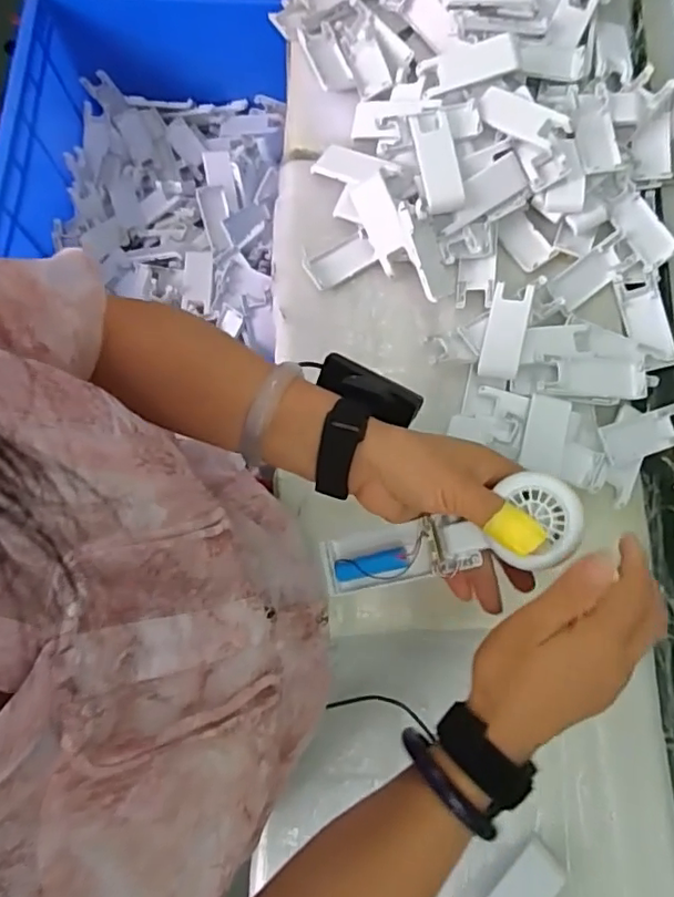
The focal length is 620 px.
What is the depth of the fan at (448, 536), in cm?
39.4
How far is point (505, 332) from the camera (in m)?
0.614
